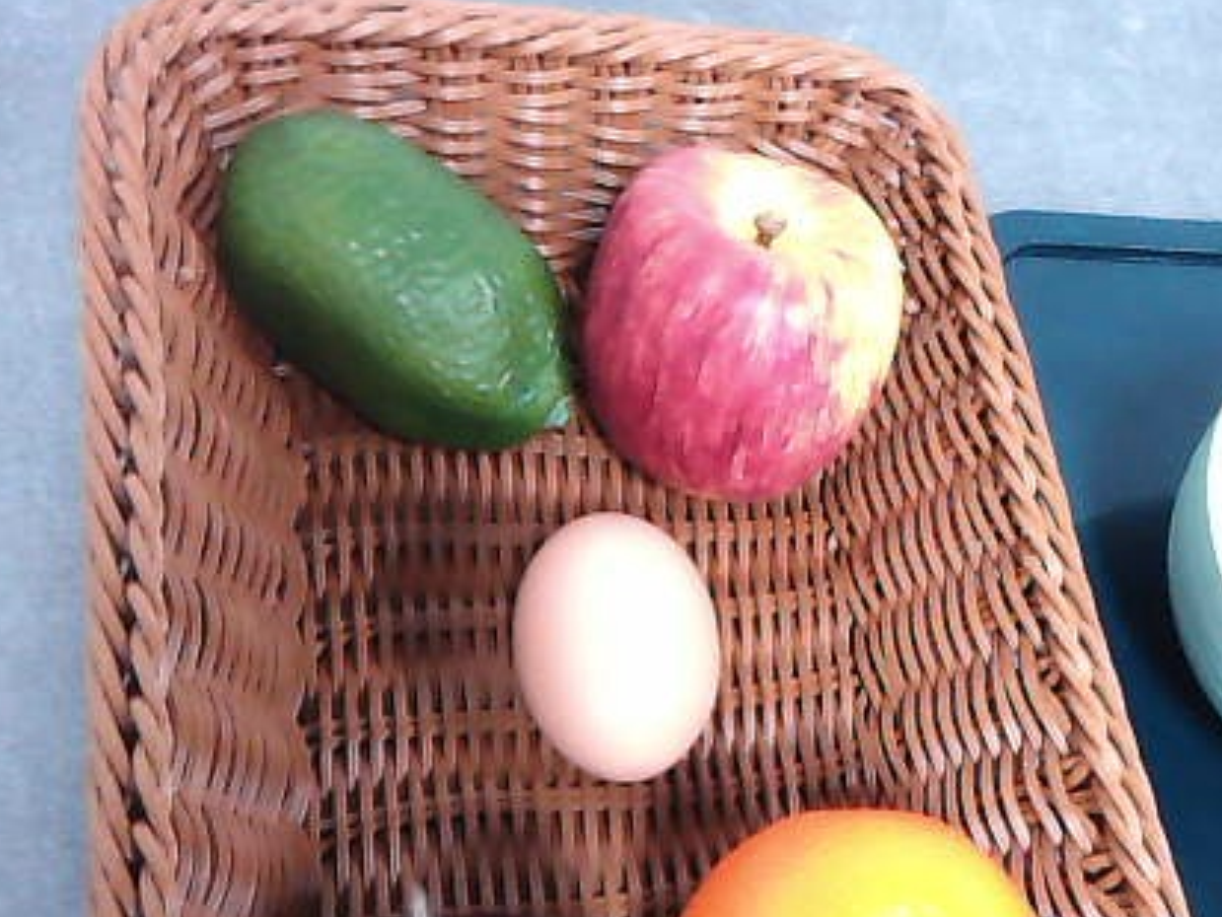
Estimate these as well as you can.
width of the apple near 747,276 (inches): 3
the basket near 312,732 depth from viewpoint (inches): 11
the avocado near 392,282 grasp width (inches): 2
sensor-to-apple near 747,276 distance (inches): 11
